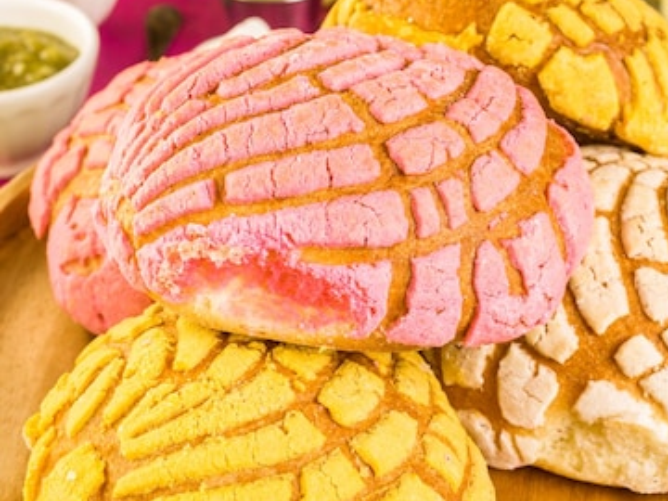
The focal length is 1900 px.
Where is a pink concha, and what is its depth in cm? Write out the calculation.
Location: (347, 192)
Edges: (106, 173), (589, 214)
Span in the image = sqrt((589 - 106)^2 + (214 - 173)^2) = 485 px
Actual span ≈ 13.6 cm
Distance = focal length * actual span / span in the image = 1900 * 13.6 / 485 = 53.3 cm
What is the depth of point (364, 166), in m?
0.531
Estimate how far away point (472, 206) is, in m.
0.533
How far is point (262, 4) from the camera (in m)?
0.767
